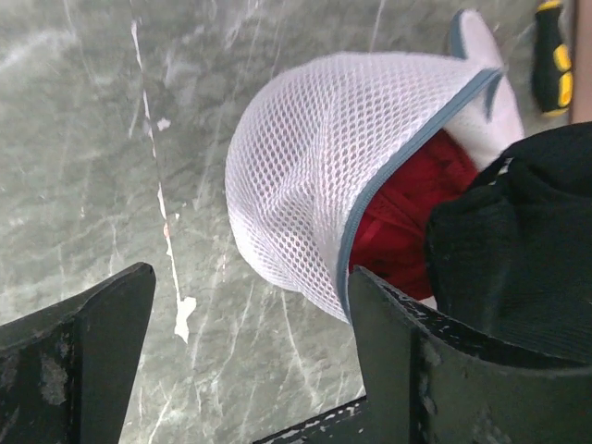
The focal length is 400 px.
distance left right from fingers to the unzipped bag @ x=292, y=167 in inches? Leave out the unit. Positive means right.
0.7

Along the approach vector, what's the offset from the TCP to the unzipped bag @ x=292, y=167 in inches? Leave out the unit.
2.5

